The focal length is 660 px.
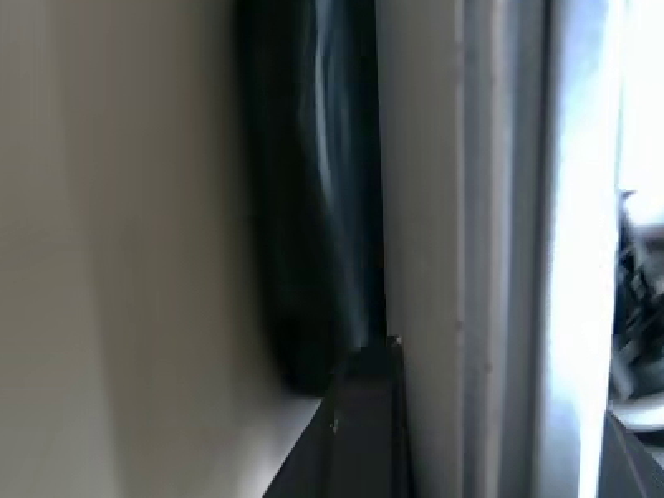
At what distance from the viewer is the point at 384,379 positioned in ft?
0.248

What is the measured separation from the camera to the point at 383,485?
2.47 inches

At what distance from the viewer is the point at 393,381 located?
75mm

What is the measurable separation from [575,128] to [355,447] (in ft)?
0.124

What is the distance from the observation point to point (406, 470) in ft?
0.212

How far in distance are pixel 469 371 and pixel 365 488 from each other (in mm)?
18

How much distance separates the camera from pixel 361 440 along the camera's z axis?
0.221ft

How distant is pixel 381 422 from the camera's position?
0.226 feet

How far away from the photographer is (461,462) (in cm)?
5.4

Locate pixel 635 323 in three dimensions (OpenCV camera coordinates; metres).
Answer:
(0.133, 0.032, 0.276)

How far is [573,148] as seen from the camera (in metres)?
0.052

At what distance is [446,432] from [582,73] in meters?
0.032

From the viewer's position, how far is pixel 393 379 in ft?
0.248

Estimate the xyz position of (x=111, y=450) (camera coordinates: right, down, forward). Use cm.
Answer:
(-3.0, 2.8, 9.1)

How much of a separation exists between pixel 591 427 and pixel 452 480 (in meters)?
0.013

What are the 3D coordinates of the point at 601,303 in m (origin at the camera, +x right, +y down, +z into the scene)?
(0.023, 0.005, 0.053)
